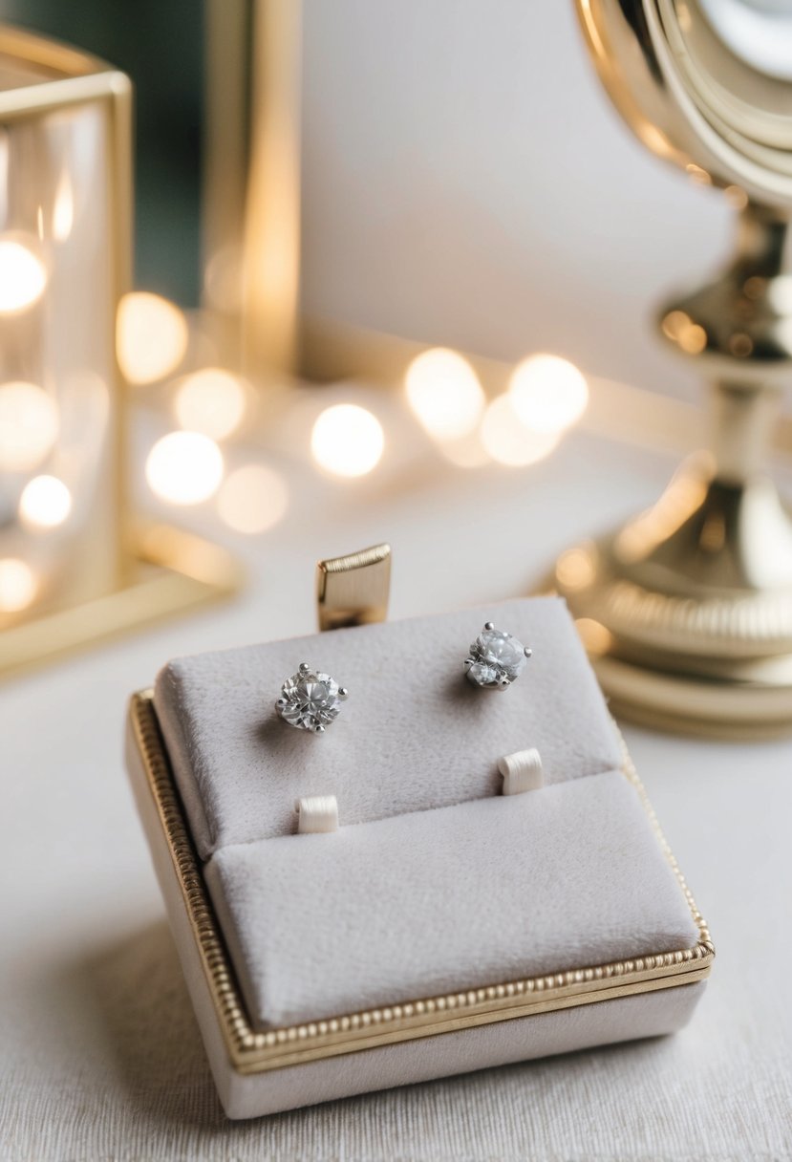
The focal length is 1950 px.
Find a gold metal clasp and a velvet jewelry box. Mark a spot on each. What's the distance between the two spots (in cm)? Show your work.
Gold metal clasp: pixel (353, 588), depth ≈ 19.3 cm
Velvet jewelry box: pixel (407, 864), depth ≈ 17.9 cm
Offset in the image plane ≈ 2.6 cm
Depth offset = 19.3 - 17.9 = 1.4 cm
Straight-line distance = √(offset in the image plane² + depth offset²) = √(2.6² + 1.4²) = 3.0 cm
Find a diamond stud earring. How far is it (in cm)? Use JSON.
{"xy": [310, 699], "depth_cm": 18.3}
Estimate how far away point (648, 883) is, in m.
0.180
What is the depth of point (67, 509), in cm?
25.5
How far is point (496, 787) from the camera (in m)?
0.189
